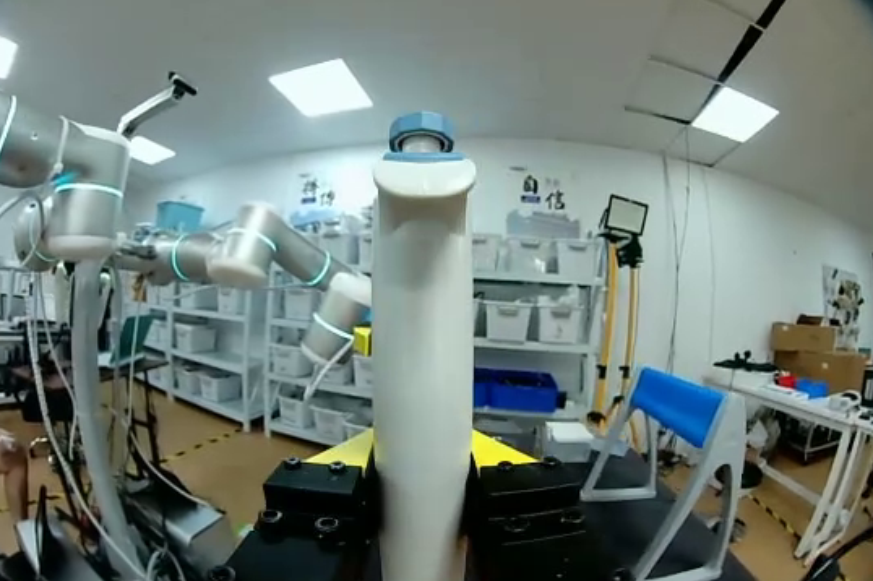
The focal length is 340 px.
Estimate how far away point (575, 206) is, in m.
2.48
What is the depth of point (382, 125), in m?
2.61
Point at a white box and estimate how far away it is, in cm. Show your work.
Location: (505, 317)
Endpoints: (488, 320), (530, 322)
Span in the image = √((530 − 488)² + (322 − 320)²) = 42 px
True span ≈ 25.4 cm
Depth = focal length × true span ÷ span in the image = 340 × 25.4 ÷ 42 = 205.6 cm
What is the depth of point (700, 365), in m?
2.19
